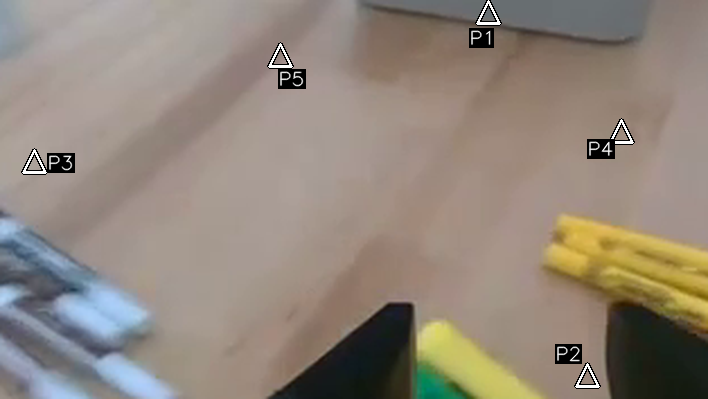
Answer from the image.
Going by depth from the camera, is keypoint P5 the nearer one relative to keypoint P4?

no

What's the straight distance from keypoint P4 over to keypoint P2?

approximately 5.7 in

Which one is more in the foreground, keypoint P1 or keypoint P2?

keypoint P2

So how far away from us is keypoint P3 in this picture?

approximately 14.5 in

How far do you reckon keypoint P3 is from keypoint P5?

approximately 5.4 in

